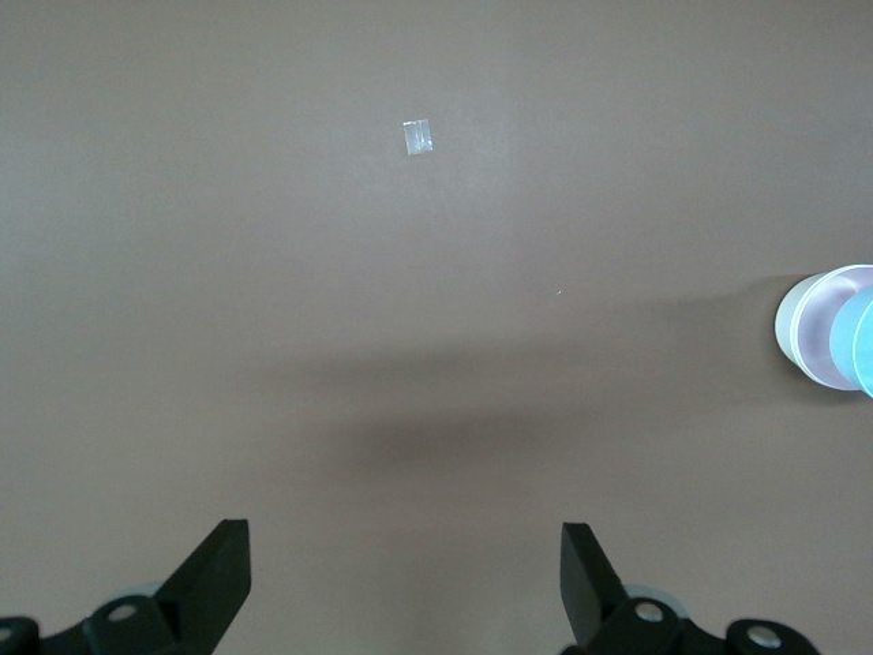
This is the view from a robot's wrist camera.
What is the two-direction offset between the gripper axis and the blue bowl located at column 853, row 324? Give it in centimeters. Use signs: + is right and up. [34.2, 4.7]
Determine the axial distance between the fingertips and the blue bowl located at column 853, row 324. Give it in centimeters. 26.3
